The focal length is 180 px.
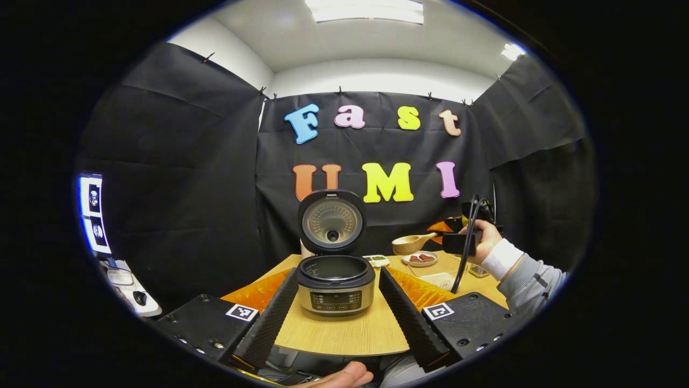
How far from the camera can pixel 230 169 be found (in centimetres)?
85.3

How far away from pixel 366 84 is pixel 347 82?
186mm

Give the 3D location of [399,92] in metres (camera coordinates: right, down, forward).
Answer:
(0.497, -1.029, 1.185)

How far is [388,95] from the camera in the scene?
1134 mm

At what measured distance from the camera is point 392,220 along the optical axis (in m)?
1.06

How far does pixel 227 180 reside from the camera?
834mm

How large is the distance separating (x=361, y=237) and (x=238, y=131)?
1016 mm

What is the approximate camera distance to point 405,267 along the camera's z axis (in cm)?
71.9

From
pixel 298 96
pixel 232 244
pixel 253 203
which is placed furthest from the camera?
pixel 298 96

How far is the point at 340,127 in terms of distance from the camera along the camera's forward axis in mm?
1133

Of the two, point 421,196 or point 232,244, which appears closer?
point 232,244

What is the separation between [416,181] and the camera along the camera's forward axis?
42.62 inches

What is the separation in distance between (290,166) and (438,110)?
1.30m

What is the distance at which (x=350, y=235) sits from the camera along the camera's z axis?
576 mm

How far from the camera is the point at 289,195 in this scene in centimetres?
106.6

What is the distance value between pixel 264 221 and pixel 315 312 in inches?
33.31

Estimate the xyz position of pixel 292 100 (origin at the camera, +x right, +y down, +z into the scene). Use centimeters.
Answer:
(-40.4, -87.7, 114.5)

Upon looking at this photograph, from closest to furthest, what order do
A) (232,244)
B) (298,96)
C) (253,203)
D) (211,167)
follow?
(211,167), (232,244), (253,203), (298,96)

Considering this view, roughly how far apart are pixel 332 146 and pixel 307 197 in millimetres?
715

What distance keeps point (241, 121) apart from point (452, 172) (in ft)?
4.98

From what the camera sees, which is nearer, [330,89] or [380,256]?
[380,256]

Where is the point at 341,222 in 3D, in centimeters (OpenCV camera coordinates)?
(-0.6, 10.1, 57.6)

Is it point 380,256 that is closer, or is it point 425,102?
point 380,256
